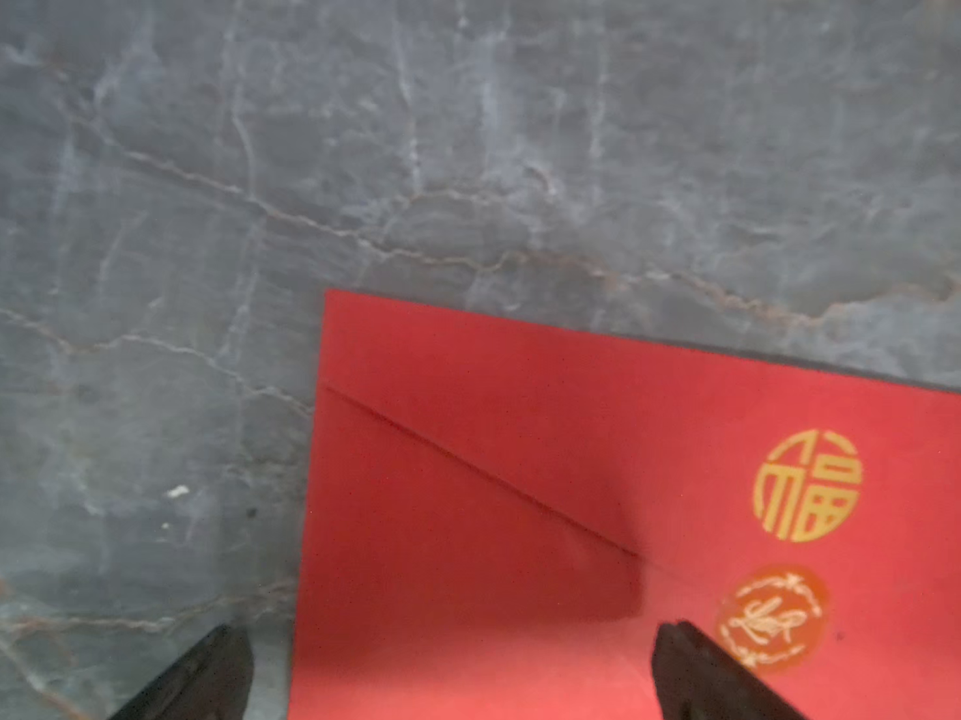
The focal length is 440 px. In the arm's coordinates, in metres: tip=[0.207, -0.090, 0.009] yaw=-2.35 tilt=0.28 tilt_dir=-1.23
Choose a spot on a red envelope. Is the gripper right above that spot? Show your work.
Red envelope: pixel (565, 489)
Where the gripper would land: (447, 629)
Error right in the image: about 0.026 m
Error up in the image: about 0.030 m
Image right, in the arm's axes = (cos(yaw), sin(yaw)) = (cos(-2.35), sin(-2.35)) = (-0.703, -0.711)
Image up, in the arm's axes = (-sin(yaw), cos(yaw)) = (0.711, -0.703)
Move = error right * image right + error up * image up = 0.026 * (-0.703, -0.711) + 0.030 * (0.711, -0.703) = (0.003, -0.040) m
New position = tip + move = (0.207, -0.090) + (0.003, -0.040) = (0.210, -0.130) m
Distance to move = sqrt(0.003^2 + (-0.040)^2) = 0.040 m
Lined up (within 0.02 m)? 0.040 >= 0.02, so no
